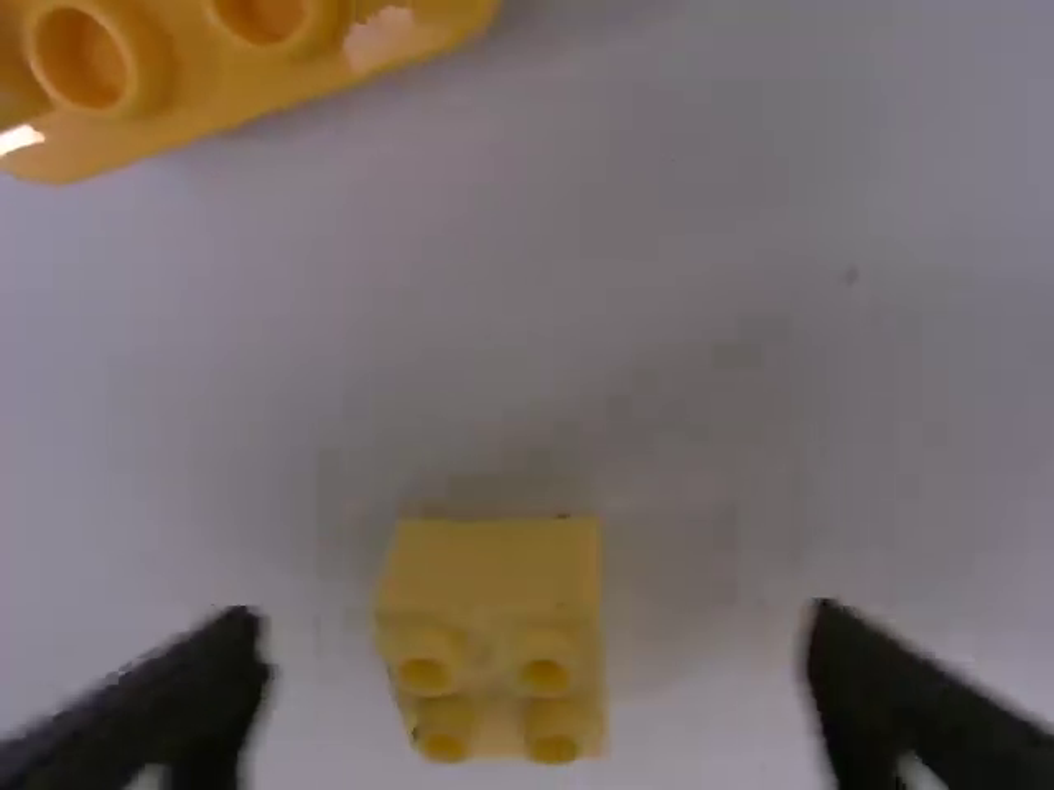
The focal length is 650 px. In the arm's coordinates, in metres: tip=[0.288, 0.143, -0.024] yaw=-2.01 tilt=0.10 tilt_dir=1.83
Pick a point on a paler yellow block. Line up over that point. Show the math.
Paler yellow block: pixel (488, 604)
Spot straight below the gripper: (533, 639)
Offset right in the picture ≈ -0.006 m
Offset up in the picture ≈ 0.013 m
Picture right, in the arm's axes = (cos(yaw), sin(yaw)) = (cos(-2.01), sin(-2.01)) = (-0.425, -0.905)
Picture up, in the arm's axes = (-sin(yaw), cos(yaw)) = (0.905, -0.425)
Move = offset right · picture right + offset up · picture up = -0.006 · (-0.425, -0.905) + 0.013 · (0.905, -0.425) = (0.014, 0.000) m
Target = tip + move = (0.288, 0.143) + (0.014, 0.000) = (0.302, 0.143) m
Distance to move = √(0.014² + 0.000²) = 0.014 m
Lined up to begin with (within 0.02 m)? 0.014 < 0.02, so yes
